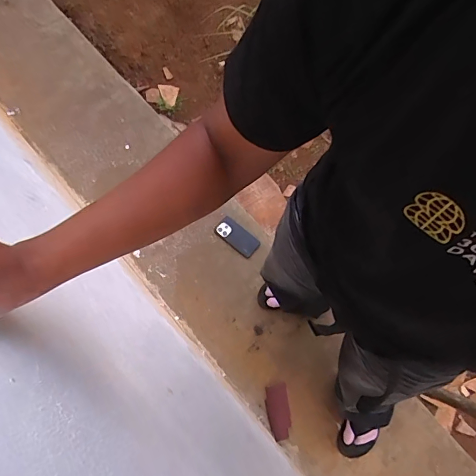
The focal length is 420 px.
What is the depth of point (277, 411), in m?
1.432
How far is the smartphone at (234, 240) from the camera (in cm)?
156.2
